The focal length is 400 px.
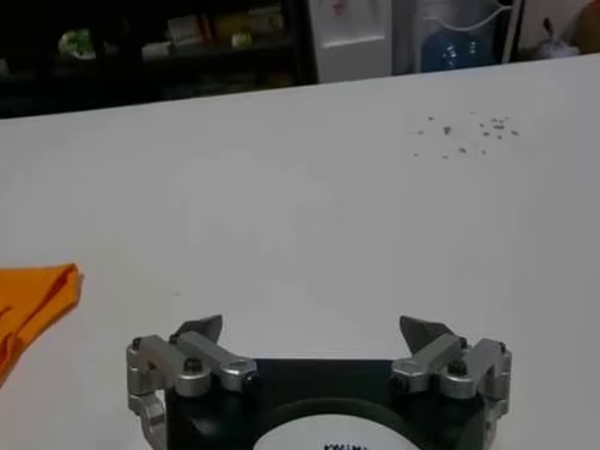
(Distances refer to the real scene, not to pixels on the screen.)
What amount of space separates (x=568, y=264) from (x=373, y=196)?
17.5cm

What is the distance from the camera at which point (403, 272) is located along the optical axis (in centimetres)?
33.6

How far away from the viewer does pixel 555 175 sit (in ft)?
1.272

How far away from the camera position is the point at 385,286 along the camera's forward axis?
1.078ft

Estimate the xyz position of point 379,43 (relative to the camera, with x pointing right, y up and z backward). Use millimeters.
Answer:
(302, 691, -1541)

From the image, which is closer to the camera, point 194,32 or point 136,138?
point 136,138

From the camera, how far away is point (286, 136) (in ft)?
1.674

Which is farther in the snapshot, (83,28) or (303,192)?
(83,28)

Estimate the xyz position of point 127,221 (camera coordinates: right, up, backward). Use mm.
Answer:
(-191, 3, -441)

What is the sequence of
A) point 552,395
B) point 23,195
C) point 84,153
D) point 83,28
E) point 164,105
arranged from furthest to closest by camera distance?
1. point 83,28
2. point 164,105
3. point 84,153
4. point 23,195
5. point 552,395

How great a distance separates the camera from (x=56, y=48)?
5.785 feet

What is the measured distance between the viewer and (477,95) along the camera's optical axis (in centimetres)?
50.9

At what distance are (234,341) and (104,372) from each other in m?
0.106

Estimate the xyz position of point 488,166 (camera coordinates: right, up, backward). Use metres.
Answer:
(0.191, 0.059, -0.411)

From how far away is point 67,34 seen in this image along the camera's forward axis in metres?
1.734

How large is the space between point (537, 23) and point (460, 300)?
6.265 feet

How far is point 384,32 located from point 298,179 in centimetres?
131.2

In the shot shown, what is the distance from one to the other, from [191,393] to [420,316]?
204 millimetres

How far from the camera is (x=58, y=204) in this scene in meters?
0.486

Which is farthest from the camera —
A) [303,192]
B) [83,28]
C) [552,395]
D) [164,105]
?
[83,28]

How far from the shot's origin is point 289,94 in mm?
589

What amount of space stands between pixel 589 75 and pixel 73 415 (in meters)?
0.652
